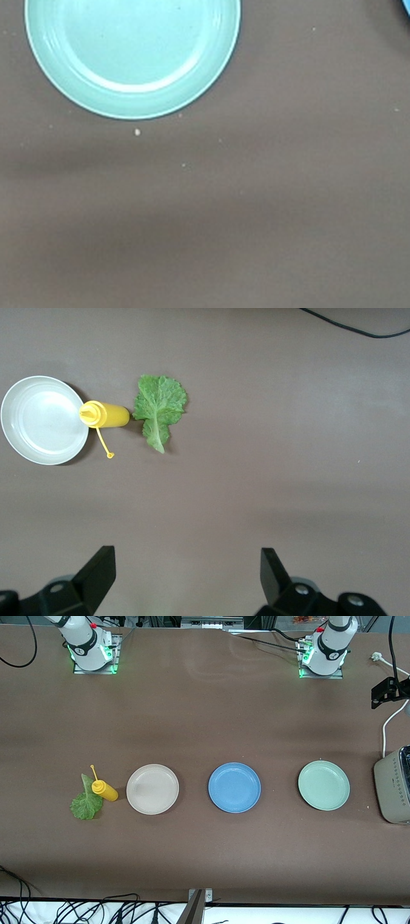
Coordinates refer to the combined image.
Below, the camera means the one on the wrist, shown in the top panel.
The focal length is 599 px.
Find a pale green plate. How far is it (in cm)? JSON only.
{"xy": [133, 9], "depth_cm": 56.7}
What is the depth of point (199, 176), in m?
0.610
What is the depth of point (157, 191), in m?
0.614
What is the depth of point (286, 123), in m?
0.597
